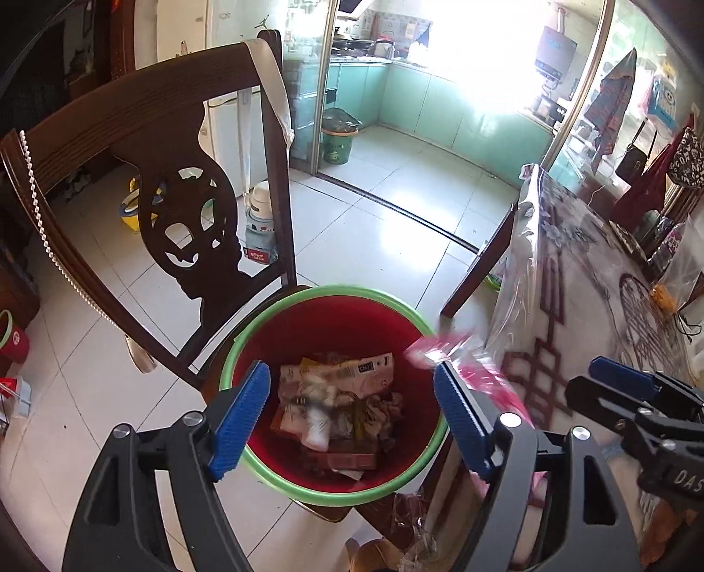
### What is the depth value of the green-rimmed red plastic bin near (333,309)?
about 13.4 inches

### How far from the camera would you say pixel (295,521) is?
about 24.3 inches

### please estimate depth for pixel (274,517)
about 24.2 inches

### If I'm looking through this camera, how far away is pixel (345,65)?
about 57.4 inches

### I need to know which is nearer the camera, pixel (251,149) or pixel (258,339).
pixel (258,339)

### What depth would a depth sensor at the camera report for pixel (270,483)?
about 7.2 inches

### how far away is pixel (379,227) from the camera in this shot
about 56.4 inches

